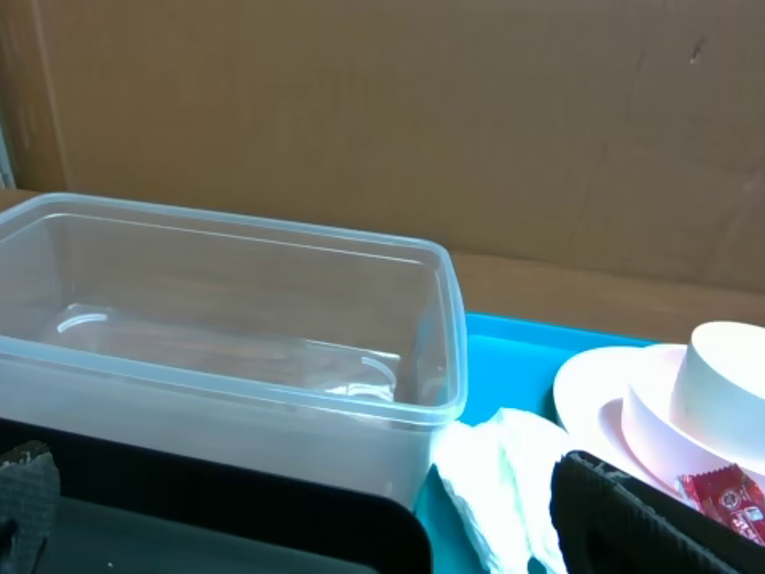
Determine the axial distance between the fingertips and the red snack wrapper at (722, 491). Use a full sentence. For the fingertips to be even with the red snack wrapper at (722, 491), the arm must advance 108 mm.
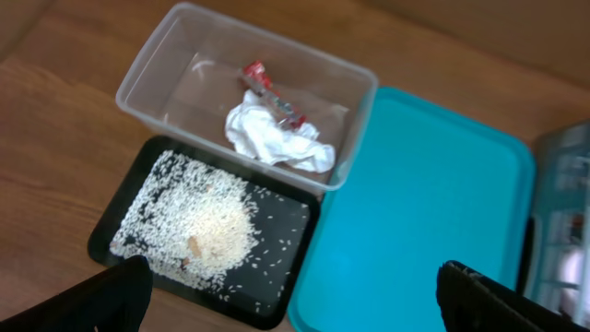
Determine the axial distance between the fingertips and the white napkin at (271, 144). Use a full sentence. For the fingertips to be even with the white napkin at (271, 144), the arm must advance 330 mm.
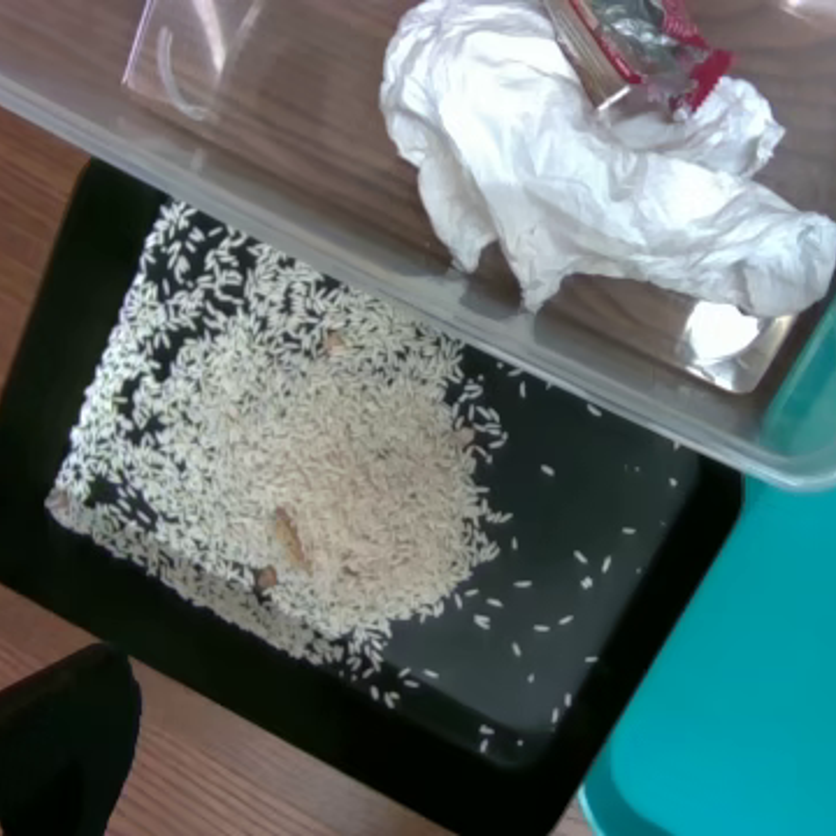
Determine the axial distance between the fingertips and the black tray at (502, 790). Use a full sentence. For the fingertips to be even with the black tray at (502, 790), the arm must advance 148 mm.
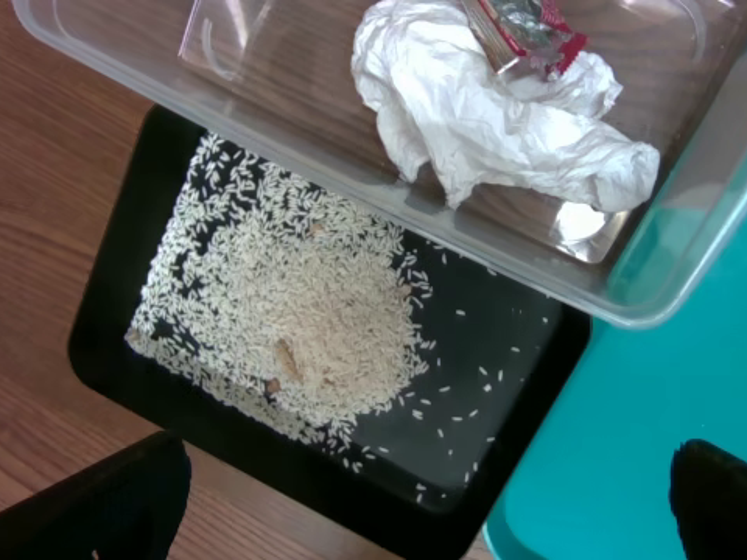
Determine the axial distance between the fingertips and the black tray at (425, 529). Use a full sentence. For the fingertips to be even with the black tray at (425, 529), the arm must advance 148 mm.
